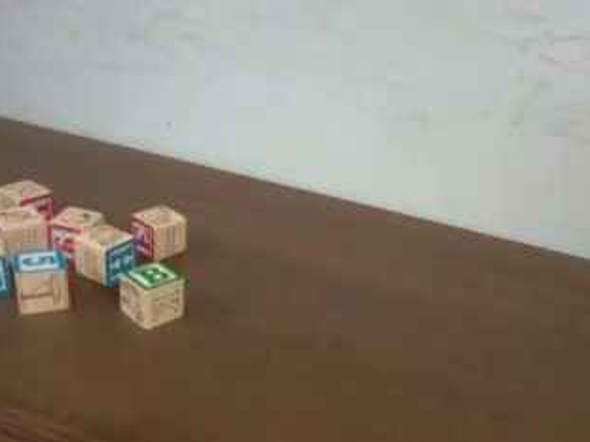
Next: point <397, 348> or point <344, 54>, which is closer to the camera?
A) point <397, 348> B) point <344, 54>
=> A
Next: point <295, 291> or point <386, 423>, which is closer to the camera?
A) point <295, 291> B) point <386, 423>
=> B
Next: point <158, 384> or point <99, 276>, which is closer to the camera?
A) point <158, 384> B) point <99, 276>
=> A
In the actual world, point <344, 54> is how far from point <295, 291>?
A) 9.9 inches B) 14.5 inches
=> A
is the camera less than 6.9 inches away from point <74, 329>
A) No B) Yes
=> A
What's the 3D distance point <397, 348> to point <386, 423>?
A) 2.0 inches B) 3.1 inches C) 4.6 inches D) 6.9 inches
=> B
